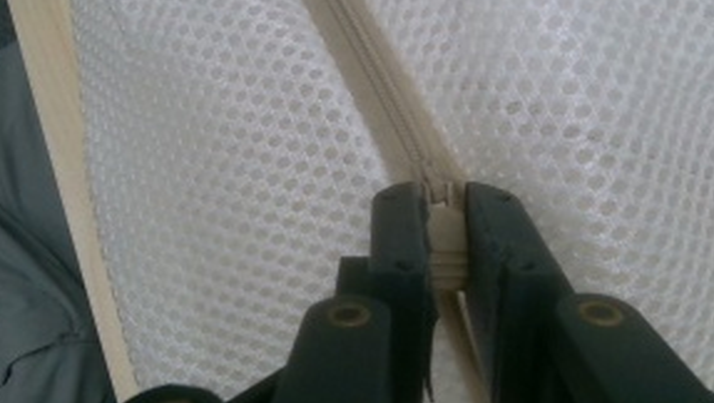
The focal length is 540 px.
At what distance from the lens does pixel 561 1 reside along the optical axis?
11.5 cm

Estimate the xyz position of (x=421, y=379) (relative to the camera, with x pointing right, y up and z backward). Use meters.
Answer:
(0.009, -0.025, -0.075)

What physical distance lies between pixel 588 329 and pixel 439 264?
0.032 metres

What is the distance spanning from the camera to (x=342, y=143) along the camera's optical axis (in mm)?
102

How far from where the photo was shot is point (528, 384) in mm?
74

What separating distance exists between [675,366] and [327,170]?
6.5 centimetres

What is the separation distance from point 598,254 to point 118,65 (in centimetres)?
11.2

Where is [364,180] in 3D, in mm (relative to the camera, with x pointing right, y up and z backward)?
(2, 4, -99)

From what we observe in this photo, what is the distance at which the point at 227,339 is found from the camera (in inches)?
4.20

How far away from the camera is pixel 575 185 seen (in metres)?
0.094

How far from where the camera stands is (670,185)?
0.095 m

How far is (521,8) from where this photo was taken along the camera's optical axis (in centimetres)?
11.6

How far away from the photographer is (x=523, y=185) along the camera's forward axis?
97mm

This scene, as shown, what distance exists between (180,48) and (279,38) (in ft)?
0.072

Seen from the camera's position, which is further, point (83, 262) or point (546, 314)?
point (83, 262)

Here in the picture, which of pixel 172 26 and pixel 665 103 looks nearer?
pixel 665 103

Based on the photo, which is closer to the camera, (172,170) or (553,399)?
(553,399)

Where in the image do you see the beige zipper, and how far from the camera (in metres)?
(391, 125), 0.105 metres
